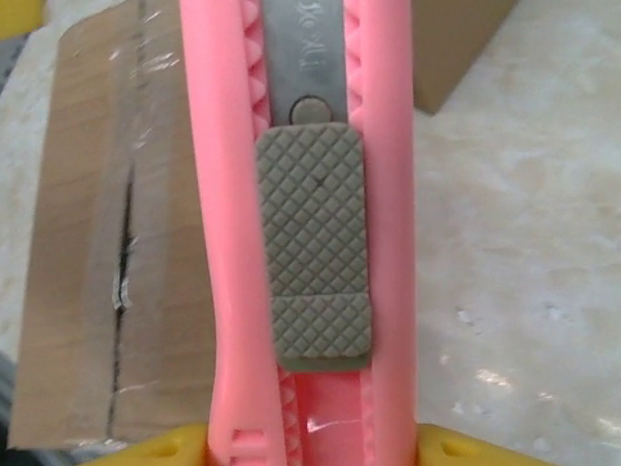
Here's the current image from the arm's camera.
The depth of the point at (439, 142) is three hundred fifty-four millimetres.
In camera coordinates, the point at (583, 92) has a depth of three hundred twenty-two millimetres.
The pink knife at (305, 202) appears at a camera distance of sixty-seven millimetres.
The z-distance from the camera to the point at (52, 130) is two hundred seventy-five millimetres.
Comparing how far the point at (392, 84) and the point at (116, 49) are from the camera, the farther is the point at (116, 49).
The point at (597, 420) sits two hundred sixty-five millimetres from the camera.
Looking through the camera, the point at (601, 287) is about two hundred eighty-four millimetres away.
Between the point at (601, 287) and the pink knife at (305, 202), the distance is two hundred seventy-five millimetres.
